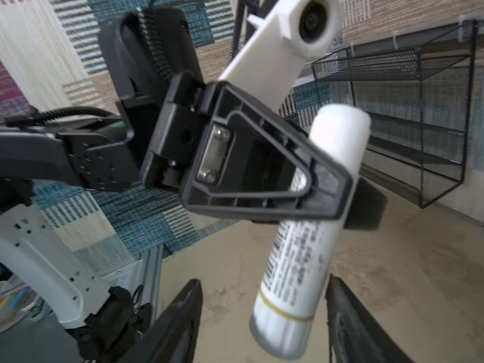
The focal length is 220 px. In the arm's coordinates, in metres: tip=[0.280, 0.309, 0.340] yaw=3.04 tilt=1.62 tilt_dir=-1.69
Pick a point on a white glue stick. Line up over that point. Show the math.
White glue stick: pixel (307, 239)
Spot straight below the gripper: (262, 292)
Offset right in the picture ≈ 0.023 m
Offset up in the picture ≈ -0.003 m
Picture right, in the arm's axes = (cos(yaw), sin(yaw)) = (cos(3.04), sin(3.04)) = (-0.995, 0.101)
Picture up, in the arm's axes = (-sin(yaw), cos(yaw)) = (-0.101, -0.995)
Move = offset right · picture right + offset up · picture up = 0.023 · (-0.995, 0.101) + (-0.003) · (-0.101, -0.995) = (-0.023, 0.005) m
New position = tip + move = (0.280, 0.309) + (-0.023, 0.005) = (0.257, 0.314) m
Distance to move = √((-0.023)² + 0.005²) = 0.024 m
Lined up already (within 0.02 m)? 0.024 ≥ 0.02, so no
